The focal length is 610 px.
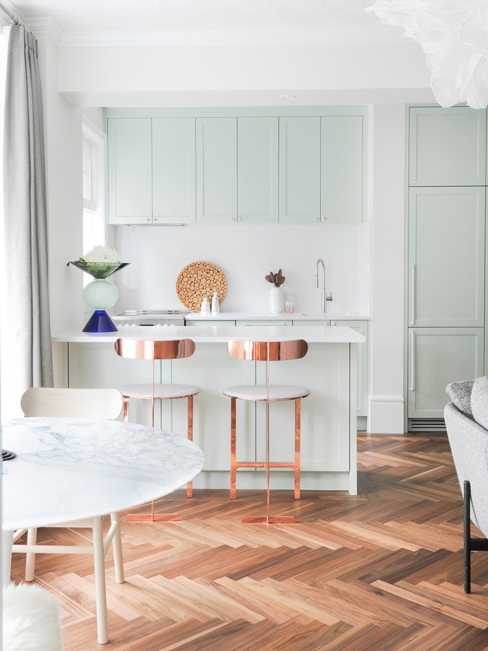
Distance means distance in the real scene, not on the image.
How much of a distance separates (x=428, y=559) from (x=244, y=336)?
1.52 m

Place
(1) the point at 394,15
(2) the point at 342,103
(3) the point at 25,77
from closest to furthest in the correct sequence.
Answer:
(1) the point at 394,15, (3) the point at 25,77, (2) the point at 342,103

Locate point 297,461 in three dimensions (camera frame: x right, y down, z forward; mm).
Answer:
(302, 767, 3418)

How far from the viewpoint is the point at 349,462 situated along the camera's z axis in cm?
355

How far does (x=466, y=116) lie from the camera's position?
484cm

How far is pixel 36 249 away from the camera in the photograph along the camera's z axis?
3193mm

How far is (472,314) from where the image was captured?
494 cm

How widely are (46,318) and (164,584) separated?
1526mm

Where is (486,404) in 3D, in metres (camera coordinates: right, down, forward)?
(0.86, 0.28, 2.16)

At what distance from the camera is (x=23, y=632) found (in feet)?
4.12

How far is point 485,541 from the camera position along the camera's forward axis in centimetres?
233

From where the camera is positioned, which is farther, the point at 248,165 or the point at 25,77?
the point at 248,165

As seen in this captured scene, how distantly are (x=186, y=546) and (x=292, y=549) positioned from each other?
1.62 ft

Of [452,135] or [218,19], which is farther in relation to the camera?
[452,135]

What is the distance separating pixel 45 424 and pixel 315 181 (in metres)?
3.94

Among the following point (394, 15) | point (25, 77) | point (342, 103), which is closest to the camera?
point (394, 15)

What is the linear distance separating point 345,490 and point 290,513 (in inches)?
19.5

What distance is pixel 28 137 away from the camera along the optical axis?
10.2ft

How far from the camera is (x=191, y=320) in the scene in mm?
5270

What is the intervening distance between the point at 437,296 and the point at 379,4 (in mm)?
3298

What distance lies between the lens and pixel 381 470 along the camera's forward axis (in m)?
4.00

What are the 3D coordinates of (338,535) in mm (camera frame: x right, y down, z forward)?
(461, 1021, 2957)
